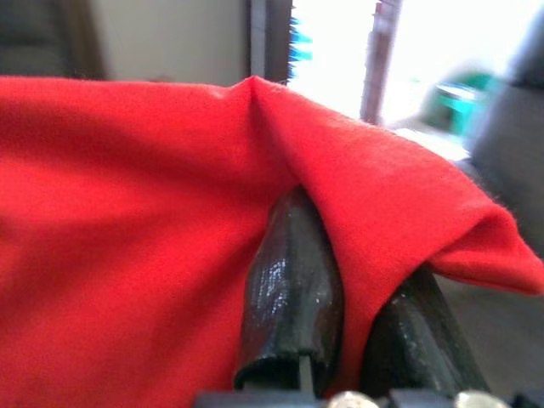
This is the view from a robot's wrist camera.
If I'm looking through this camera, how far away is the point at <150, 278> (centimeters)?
8.4 centimeters
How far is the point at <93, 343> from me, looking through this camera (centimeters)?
7.9 centimeters
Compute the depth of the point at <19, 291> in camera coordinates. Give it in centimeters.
8.0 centimeters
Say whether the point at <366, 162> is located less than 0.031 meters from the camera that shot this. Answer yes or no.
no
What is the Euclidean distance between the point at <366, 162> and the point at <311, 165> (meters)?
0.013 meters
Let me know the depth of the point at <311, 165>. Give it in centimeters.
7.2 centimeters
